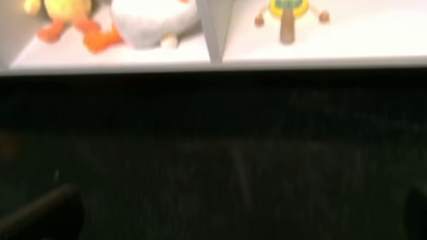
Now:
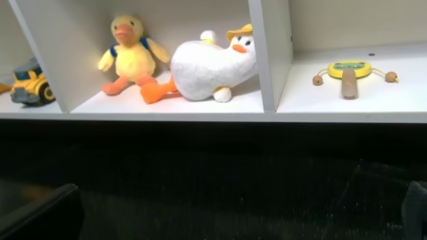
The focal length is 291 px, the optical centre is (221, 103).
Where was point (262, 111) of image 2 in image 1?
[208, 60]
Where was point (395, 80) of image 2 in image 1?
[328, 20]
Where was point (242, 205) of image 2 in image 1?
[199, 141]
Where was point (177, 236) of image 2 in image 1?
[146, 174]
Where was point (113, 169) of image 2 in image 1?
[72, 116]
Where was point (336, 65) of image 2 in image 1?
[276, 3]
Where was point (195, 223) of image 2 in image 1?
[161, 162]
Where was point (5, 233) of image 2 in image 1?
on the gripper
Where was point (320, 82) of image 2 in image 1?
[261, 23]
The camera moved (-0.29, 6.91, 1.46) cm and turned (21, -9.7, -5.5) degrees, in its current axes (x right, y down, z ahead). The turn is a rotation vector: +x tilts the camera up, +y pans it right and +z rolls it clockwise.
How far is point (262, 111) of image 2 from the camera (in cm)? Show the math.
Same point in image 1: (208, 60)
Lens distortion: small
Without the rotation = (208, 60) rotated by (-21, 9.7, 5.5) degrees = (257, 170)
Parallax in y = 170 − 111 = 59 px
Pixels from centre = 170 − 103 = 67 px
Depth = (focal length × move down − pixels from centre × move ahead) / parallax = (291 × 6.91 − 67 × 1.46) / 59 = (2010.81 − 97.82) / 59 = 1912.99 / 59 = 32.4 cm
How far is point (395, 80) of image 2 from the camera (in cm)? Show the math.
Same point in image 1: (328, 20)
Lens distortion: small
Without the rotation = (328, 20) rotated by (-21, 9.7, 5.5) degrees = (387, 140)
Parallax in y = 140 − 80 = 60 px
Pixels from centre = 140 − 103 = 37 px
Depth = (focal length × move down − pixels from centre × move ahead) / parallax = (291 × 6.91 − 37 × 1.46) / 60 = (2010.81 − 54.02) / 60 = 1956.79 / 60 = 32.6 cm
